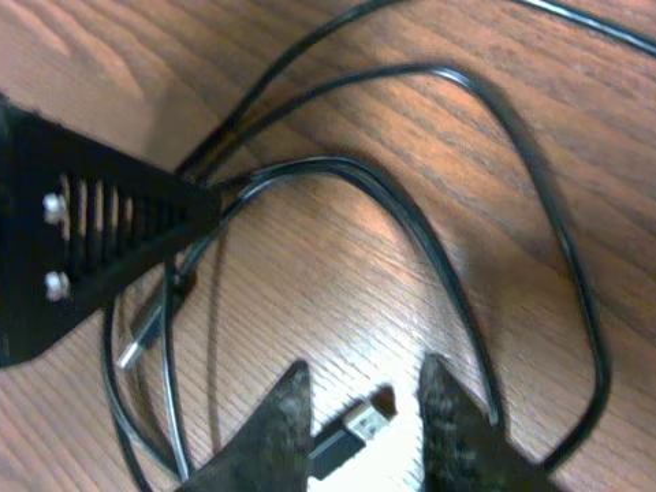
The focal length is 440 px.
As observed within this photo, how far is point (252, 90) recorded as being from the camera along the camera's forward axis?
0.627 ft

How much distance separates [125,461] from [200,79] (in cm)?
17.1

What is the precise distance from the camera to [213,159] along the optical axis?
19.6 cm

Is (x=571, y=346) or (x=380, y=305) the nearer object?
(x=571, y=346)

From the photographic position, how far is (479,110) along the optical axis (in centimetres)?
15.5

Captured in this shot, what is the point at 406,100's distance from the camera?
0.165m

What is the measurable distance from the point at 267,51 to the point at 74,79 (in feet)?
0.370

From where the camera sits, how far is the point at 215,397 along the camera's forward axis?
183mm

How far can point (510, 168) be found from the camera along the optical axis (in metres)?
0.149

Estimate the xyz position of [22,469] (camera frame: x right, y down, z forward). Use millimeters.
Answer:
(-145, 106, 219)

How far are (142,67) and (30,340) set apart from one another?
15.2cm

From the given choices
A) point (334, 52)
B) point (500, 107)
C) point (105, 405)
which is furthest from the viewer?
point (105, 405)

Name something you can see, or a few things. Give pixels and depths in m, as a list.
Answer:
- plug [360, 421]: 0.157 m

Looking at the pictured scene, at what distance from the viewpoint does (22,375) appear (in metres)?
0.225

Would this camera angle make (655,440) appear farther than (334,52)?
No

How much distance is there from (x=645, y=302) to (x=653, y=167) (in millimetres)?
43

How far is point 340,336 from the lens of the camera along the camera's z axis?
16.5cm

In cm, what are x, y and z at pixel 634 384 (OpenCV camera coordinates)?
(9.3, 4.2, 12.8)
